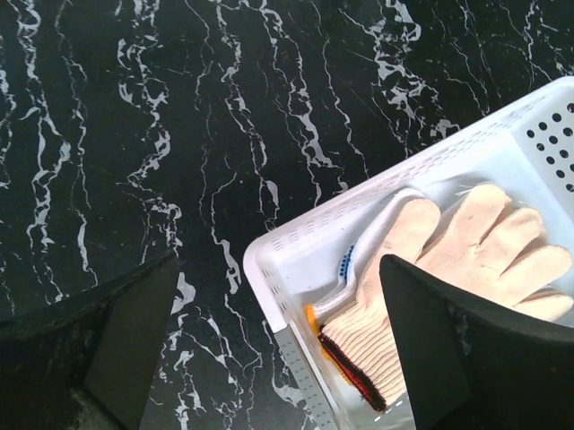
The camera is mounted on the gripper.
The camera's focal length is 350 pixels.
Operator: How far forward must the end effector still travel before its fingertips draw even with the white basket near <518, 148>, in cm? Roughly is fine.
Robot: 18 centimetres.
